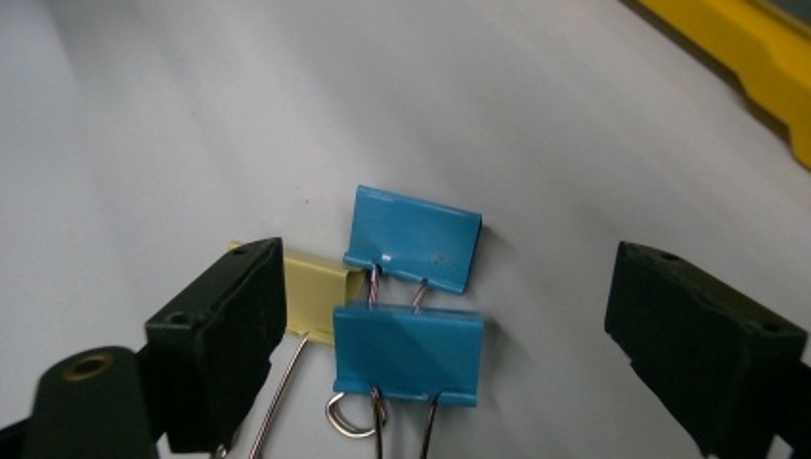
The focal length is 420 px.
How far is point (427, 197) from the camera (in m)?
0.154
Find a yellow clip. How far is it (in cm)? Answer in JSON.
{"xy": [322, 284], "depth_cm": 12.8}
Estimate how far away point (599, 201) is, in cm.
14.5
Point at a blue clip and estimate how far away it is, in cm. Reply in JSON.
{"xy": [416, 236], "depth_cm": 13.3}
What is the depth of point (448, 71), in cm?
17.4
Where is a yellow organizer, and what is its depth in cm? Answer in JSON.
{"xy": [752, 35], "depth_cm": 13.4}
